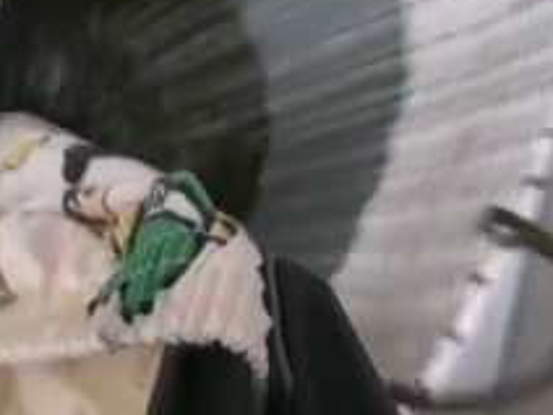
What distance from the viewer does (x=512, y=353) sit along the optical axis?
45.38 inches

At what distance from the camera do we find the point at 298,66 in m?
0.753

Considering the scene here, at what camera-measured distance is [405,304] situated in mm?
518

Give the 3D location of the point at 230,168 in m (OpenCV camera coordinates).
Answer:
(-0.043, -0.034, 0.786)

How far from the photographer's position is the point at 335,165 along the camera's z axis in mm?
687

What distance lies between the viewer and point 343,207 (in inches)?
25.67

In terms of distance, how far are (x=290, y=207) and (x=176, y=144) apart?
0.176 meters

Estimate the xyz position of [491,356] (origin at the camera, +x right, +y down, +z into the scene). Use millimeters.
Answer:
(282, 199, 1147)

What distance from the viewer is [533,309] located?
3.838 feet

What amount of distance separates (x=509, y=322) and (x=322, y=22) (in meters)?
0.619

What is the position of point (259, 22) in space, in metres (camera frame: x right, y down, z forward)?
(-0.017, -0.159, 0.763)

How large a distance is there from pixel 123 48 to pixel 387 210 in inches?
13.39

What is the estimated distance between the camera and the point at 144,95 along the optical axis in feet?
2.739

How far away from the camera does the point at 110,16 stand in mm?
787

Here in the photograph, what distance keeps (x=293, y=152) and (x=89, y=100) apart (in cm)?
21.8

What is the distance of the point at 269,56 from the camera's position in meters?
0.771
